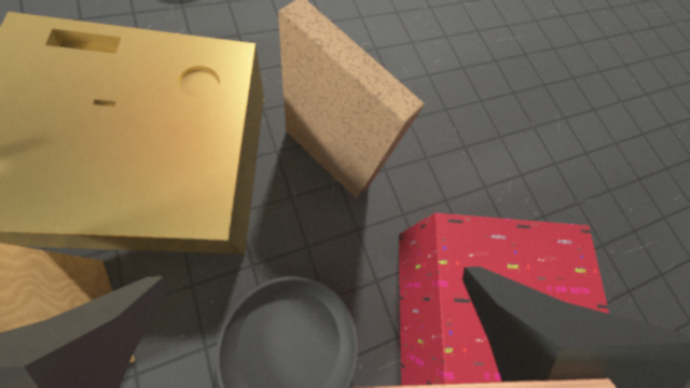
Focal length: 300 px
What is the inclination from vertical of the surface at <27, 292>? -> 0°.
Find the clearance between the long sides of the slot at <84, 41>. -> 1.5 centimeters.
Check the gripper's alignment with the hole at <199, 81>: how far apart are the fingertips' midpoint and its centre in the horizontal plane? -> 16.6 centimeters.
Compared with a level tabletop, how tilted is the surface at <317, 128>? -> 90°.
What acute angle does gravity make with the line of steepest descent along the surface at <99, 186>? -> 90°.
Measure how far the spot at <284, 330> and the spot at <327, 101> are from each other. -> 17.7 centimeters.
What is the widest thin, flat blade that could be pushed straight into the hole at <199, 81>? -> 2.9 centimeters.
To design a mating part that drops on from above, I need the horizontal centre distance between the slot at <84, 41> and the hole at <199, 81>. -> 8.6 centimeters.
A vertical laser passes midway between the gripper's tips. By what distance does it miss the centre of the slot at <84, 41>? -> 23.6 centimeters.
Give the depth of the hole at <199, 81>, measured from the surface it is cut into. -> 0.4 centimeters.
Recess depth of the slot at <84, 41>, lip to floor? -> 1.0 centimeters.
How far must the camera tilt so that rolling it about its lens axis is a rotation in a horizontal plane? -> 20°.
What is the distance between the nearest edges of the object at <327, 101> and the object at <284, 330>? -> 8.4 centimeters.
